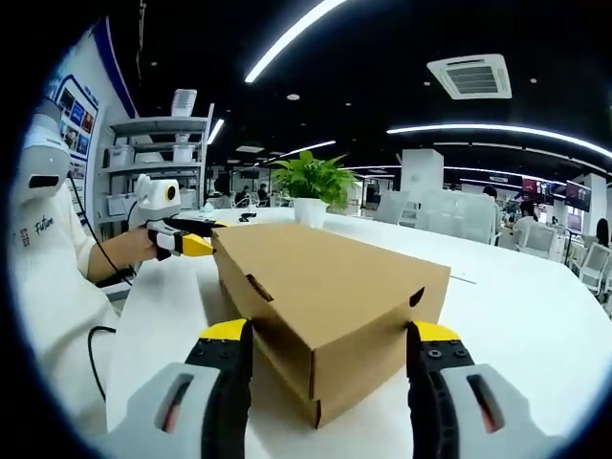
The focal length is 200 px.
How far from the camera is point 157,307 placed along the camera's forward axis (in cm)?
19.9

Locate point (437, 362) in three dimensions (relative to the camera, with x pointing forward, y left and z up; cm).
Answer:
(6.0, -4.8, -5.4)

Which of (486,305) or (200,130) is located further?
(200,130)

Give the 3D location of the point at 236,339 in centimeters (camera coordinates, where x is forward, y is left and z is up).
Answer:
(8.2, 4.1, -5.2)

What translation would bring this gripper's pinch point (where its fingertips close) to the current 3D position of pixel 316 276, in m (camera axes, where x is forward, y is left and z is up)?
(0.013, 0.014, 0.025)

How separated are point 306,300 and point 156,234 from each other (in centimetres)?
27.0

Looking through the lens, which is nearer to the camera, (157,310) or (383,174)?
(157,310)

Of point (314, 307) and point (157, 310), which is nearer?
point (314, 307)

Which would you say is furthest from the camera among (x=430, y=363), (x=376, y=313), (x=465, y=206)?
(x=465, y=206)

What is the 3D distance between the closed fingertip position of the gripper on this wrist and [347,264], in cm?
4.9

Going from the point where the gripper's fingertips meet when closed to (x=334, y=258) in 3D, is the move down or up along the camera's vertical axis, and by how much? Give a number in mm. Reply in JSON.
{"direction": "up", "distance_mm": 33}

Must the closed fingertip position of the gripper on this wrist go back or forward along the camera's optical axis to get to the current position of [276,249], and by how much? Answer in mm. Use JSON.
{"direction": "forward", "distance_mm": 72}

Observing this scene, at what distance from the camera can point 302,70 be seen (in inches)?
83.46

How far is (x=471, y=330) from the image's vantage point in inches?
7.42

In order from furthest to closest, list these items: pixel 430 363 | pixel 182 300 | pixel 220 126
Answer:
pixel 220 126
pixel 182 300
pixel 430 363

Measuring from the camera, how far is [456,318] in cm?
22.1

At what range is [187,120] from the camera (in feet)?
5.56

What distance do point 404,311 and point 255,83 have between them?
3.56 m

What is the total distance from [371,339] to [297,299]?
0.05 m

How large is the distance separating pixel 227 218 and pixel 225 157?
5.07 metres

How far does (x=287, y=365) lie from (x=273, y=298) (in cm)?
4.1

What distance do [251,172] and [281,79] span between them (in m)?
3.41

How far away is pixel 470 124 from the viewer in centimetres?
245.2

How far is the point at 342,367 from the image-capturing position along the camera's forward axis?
0.282ft

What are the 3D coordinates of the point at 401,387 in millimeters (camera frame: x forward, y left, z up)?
(126, -69, -134)

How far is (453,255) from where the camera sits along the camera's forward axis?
540 millimetres

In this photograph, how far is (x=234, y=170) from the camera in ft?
17.84
